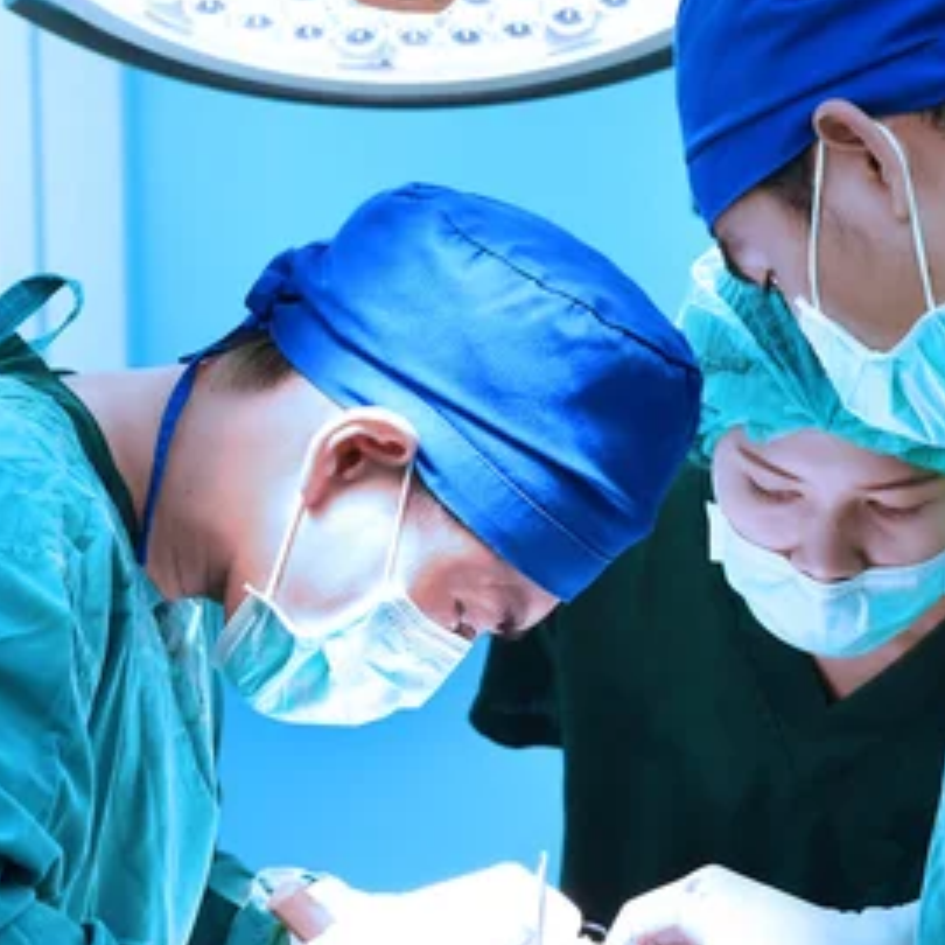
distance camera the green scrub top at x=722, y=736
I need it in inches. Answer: 70.9 in.
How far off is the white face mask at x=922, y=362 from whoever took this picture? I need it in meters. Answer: Roughly 1.295 m from the viewpoint.
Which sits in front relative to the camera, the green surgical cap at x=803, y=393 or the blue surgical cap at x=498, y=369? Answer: Looks like the blue surgical cap.
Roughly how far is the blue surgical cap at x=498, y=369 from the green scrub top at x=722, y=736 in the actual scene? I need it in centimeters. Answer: They're about 50.9 cm apart.
